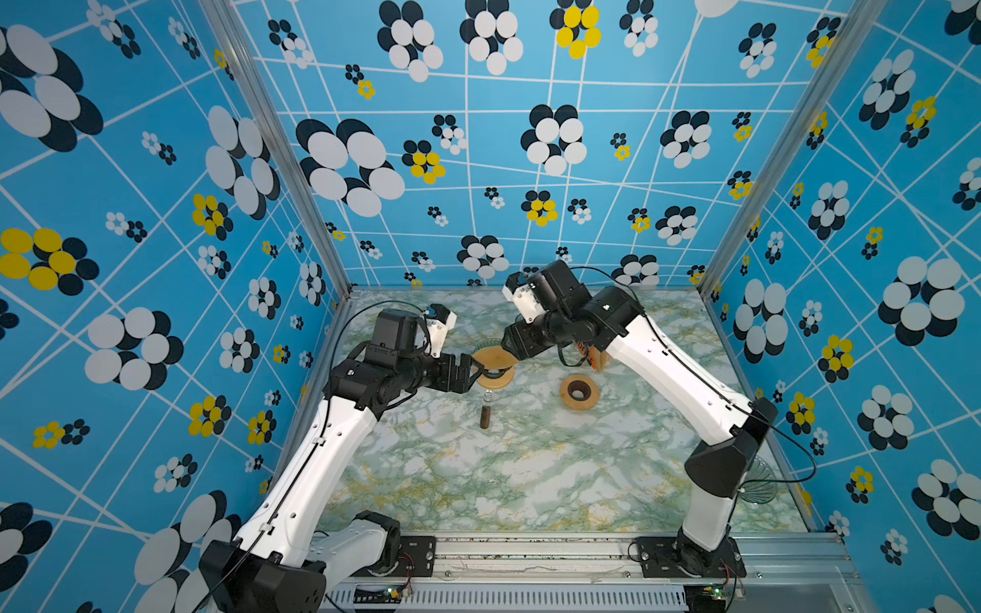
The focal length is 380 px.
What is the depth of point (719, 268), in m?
1.162
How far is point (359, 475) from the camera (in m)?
0.861
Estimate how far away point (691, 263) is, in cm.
119.4
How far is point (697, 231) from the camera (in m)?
1.099
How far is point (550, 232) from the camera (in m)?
1.114
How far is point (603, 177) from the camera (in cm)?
98.1
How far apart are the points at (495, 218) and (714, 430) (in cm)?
80.2
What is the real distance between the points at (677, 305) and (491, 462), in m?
0.756
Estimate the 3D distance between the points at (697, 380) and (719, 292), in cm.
87.6
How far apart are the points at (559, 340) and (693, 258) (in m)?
0.790
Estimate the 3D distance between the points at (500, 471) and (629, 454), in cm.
30.8
